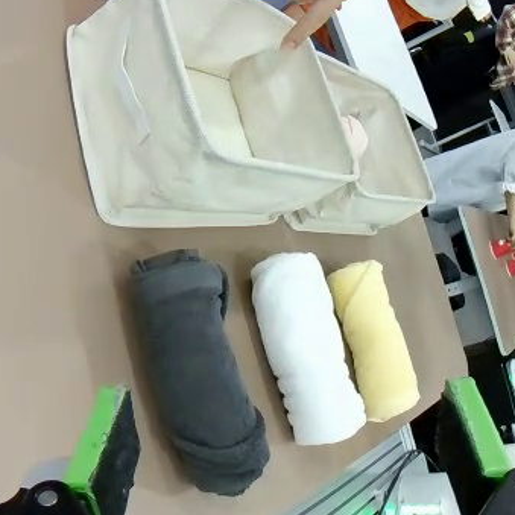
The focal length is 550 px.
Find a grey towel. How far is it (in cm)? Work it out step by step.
Pixel: (198, 366)
Endpoints: (167, 253), (228, 496)
Apparent size = sqrt((228 - 167)^2 + (496 - 253)^2) = 251 px
Real size: about 21.0 cm
Depth = focal length * real size / apparent size = 550 * 21.0 / 251 = 46.0 cm
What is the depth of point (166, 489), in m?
0.426
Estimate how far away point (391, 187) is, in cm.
91.7
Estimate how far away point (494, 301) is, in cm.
198.3
